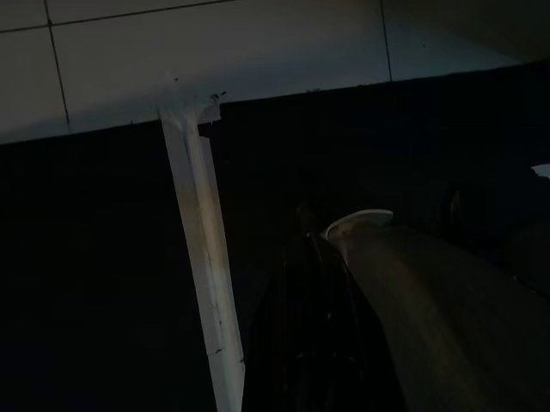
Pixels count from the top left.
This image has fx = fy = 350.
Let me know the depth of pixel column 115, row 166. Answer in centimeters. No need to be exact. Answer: 57 centimeters
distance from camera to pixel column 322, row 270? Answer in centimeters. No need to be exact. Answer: 8 centimeters
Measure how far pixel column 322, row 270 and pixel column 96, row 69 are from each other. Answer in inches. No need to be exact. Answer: 24 inches
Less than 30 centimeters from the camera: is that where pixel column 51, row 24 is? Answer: no
